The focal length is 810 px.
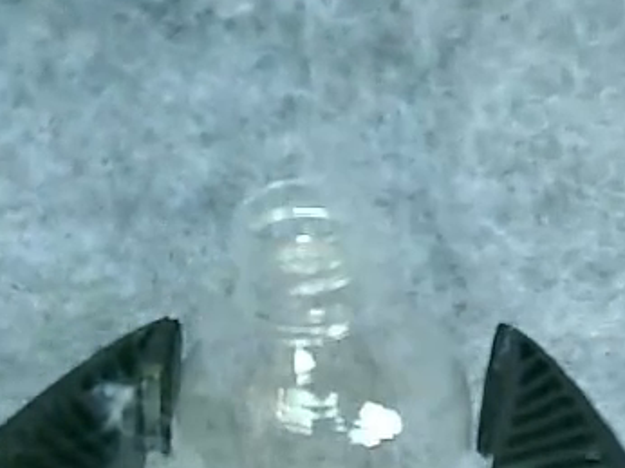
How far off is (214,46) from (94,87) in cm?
1.9

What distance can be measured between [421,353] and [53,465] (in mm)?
59

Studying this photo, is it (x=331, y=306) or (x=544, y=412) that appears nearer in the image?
(x=544, y=412)

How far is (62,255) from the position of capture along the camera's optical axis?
0.129 meters

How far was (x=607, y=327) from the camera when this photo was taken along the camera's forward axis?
13.4 centimetres

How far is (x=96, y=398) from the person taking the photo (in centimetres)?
10.5

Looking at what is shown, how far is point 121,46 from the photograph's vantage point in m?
0.112

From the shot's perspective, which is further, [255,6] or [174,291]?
[174,291]

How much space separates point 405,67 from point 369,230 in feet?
0.085

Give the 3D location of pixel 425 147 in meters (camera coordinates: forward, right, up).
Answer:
(0.119, 0.016, 0.013)

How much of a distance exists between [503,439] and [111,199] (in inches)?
2.60

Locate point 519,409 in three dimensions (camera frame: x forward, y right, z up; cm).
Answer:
(10.4, 2.5, -2.2)

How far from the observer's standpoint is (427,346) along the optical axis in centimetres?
12.9

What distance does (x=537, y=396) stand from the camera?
0.347 ft

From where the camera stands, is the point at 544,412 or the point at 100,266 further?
the point at 100,266

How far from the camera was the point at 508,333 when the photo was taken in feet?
0.416

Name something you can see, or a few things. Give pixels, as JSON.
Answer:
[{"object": "clear bottle", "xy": [318, 439]}]

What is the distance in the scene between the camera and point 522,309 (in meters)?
0.133
